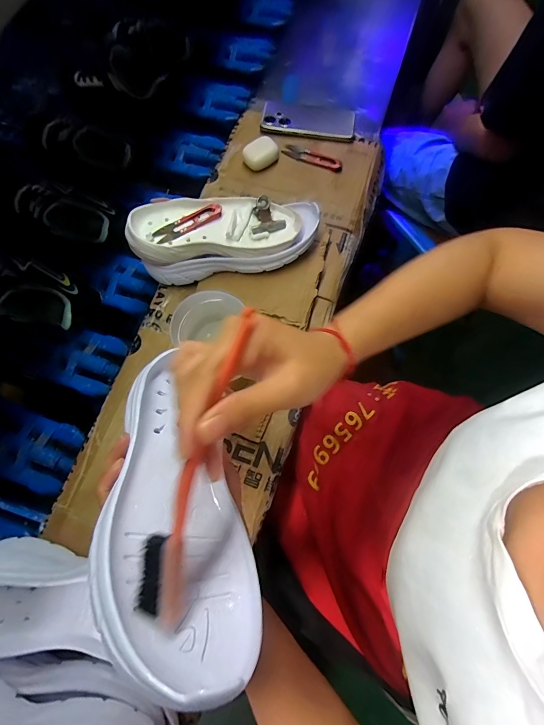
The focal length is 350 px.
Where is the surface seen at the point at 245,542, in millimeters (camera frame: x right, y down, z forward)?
(-18, 118, 231)

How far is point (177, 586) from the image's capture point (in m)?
0.181

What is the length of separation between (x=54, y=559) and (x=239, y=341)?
1.073 ft

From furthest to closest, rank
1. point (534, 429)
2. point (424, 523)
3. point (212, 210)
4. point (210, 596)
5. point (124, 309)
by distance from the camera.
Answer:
point (124, 309) → point (212, 210) → point (424, 523) → point (534, 429) → point (210, 596)

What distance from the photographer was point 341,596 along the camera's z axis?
42.0 cm

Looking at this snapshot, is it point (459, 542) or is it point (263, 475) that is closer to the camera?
point (459, 542)

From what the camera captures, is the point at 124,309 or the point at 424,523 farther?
the point at 124,309

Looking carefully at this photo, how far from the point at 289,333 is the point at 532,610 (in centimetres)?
19.0

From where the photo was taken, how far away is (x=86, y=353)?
1.731 feet

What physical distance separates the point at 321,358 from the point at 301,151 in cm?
50.9

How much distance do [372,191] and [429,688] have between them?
0.620 metres

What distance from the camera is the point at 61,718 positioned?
0.309 meters

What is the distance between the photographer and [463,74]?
0.907 metres

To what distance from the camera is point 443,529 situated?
250mm

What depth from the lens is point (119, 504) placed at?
0.224 metres

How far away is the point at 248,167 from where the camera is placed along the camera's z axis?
580mm

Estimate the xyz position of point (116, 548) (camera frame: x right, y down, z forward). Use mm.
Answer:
(-91, 109, 205)

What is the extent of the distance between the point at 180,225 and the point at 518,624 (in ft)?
1.627

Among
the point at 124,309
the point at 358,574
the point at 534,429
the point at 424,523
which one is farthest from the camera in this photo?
the point at 124,309

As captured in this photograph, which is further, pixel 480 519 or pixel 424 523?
pixel 424 523

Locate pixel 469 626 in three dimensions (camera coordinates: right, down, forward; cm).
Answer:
(11.5, 15.4, 20.4)

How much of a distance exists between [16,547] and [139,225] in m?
0.389

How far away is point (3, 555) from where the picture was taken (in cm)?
32.6
